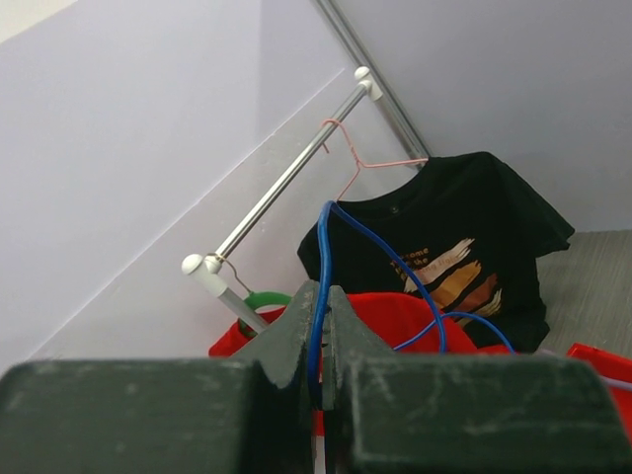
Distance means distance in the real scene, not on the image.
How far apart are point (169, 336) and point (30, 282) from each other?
0.717 feet

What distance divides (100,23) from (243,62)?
0.824ft

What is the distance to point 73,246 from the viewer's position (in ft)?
2.153

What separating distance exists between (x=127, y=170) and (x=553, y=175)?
0.841 meters

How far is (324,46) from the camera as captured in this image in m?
0.951

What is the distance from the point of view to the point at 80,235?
2.175 ft

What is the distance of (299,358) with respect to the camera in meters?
0.082

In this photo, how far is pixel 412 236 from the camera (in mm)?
785

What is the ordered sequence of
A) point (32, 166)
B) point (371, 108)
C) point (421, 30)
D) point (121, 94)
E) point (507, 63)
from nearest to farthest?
point (32, 166)
point (121, 94)
point (507, 63)
point (421, 30)
point (371, 108)

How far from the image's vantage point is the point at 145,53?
73.7 centimetres

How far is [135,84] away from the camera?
724 mm

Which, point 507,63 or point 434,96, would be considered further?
point 434,96

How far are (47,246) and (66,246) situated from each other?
24 millimetres

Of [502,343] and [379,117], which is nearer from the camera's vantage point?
[502,343]

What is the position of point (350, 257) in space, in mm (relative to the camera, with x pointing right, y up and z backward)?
(67, -39, -831)

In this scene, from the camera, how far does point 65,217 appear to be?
65.3cm

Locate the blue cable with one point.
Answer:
(324, 241)

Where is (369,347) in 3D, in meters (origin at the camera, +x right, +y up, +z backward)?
(0.011, -0.023, -0.088)
